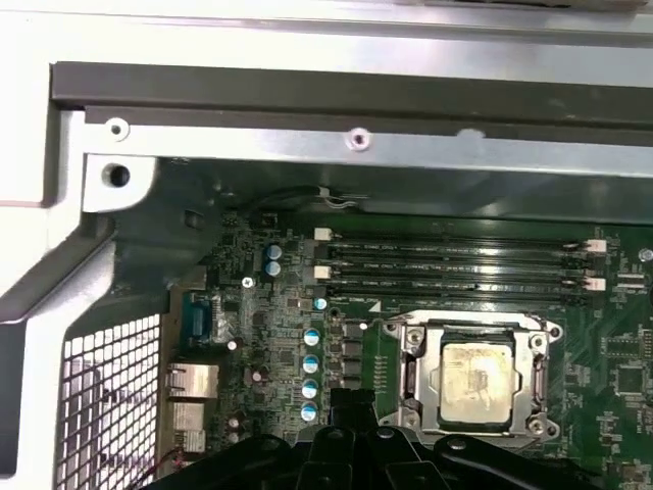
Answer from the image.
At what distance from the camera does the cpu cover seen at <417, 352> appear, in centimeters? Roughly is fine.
About 22 centimeters.
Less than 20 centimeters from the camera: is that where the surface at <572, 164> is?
Yes.
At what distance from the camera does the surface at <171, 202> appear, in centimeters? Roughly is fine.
13 centimeters from the camera.
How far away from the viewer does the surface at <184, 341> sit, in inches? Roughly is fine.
9 inches from the camera.
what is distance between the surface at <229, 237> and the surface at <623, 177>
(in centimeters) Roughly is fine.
Approximately 19 centimeters.
